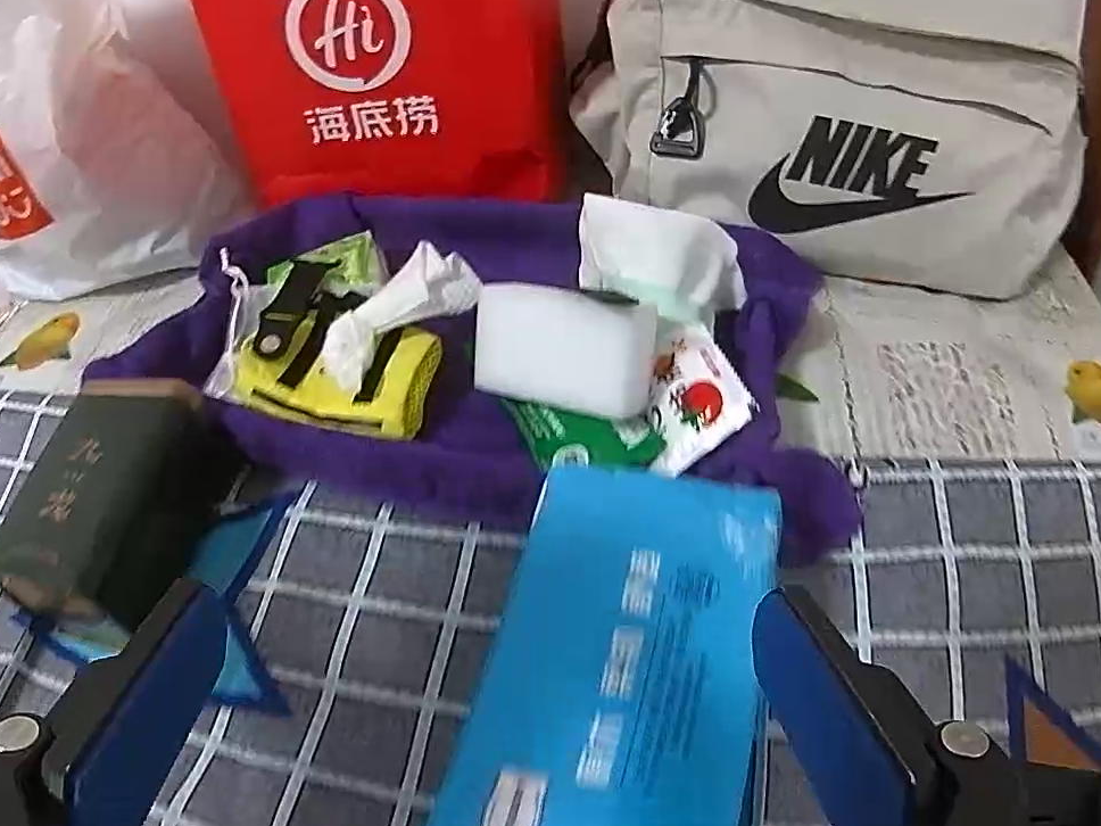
What's farther from the viewpoint: the purple pouch seen at (772, 272) or the white sponge seen at (568, 346)? Answer: The purple pouch.
Find the true width of the white sponge seen at (568, 346). Roughly is fine. Answer: Roughly 5 cm.
Give me the longest visible dimension of the white sponge seen at (568, 346). Roughly is fine. Answer: Roughly 9 cm.
